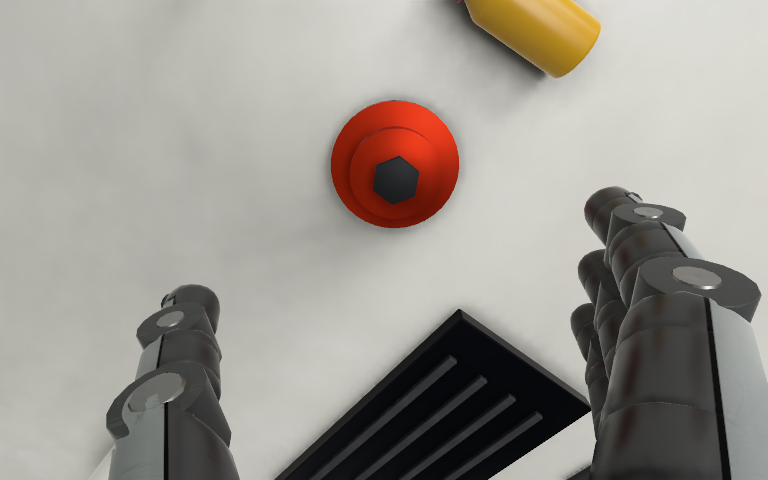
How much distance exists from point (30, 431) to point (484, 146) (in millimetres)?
623

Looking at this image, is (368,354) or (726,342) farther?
(368,354)

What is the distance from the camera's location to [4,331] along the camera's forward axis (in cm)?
37.7

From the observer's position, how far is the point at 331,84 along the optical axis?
0.897 feet

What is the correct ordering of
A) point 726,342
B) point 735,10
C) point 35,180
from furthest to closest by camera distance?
point 35,180
point 735,10
point 726,342

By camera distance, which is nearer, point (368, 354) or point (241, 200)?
point (241, 200)

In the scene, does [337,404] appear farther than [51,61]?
Yes

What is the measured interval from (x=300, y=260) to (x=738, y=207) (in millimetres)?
391

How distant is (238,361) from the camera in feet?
1.291

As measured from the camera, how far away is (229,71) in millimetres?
270

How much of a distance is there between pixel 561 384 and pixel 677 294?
385 millimetres

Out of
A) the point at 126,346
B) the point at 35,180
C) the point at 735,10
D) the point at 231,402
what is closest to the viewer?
the point at 735,10

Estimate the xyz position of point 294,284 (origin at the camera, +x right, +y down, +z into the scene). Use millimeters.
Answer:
(-87, 43, 350)

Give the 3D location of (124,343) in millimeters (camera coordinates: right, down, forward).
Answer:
(-276, 110, 383)

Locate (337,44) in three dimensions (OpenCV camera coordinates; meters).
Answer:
(-0.034, -0.142, 0.262)

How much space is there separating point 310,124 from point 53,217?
25.0 cm

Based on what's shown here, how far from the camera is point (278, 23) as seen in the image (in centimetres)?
25.6

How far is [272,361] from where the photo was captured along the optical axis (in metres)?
0.393

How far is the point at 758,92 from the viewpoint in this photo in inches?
10.79

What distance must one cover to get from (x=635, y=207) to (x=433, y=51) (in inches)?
8.31

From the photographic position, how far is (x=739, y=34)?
0.258m

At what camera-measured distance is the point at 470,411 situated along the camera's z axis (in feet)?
1.310

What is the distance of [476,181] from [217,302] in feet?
0.762
